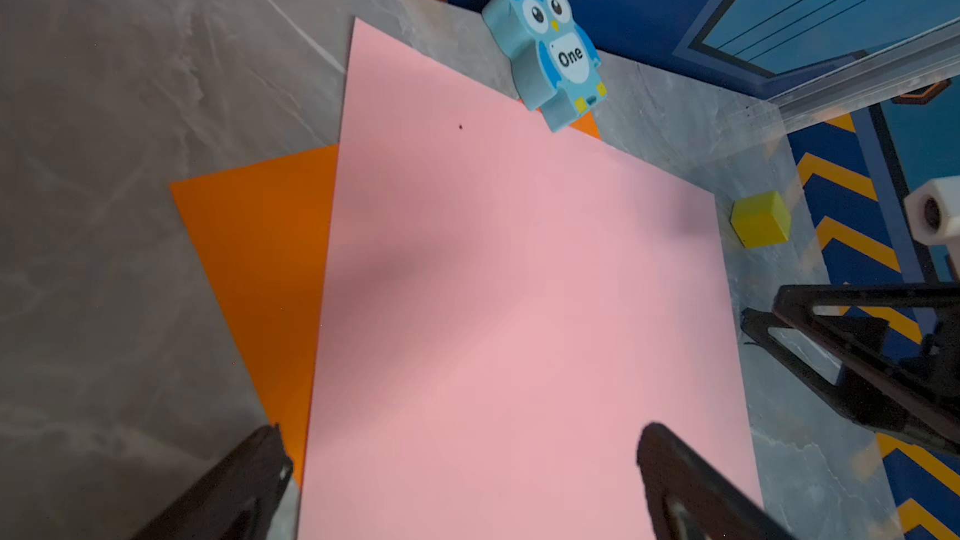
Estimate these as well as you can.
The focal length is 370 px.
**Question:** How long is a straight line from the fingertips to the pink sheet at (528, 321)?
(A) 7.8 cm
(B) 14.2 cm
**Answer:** A

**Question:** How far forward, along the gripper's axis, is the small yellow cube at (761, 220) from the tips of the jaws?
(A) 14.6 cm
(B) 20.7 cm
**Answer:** B

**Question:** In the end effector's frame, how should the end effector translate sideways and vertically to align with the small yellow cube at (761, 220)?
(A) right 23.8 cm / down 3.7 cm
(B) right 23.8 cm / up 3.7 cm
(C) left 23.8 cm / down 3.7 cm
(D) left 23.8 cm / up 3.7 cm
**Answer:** A

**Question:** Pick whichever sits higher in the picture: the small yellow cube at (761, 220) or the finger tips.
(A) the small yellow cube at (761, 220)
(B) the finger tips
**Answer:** A

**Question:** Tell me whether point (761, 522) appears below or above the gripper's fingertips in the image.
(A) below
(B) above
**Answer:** A

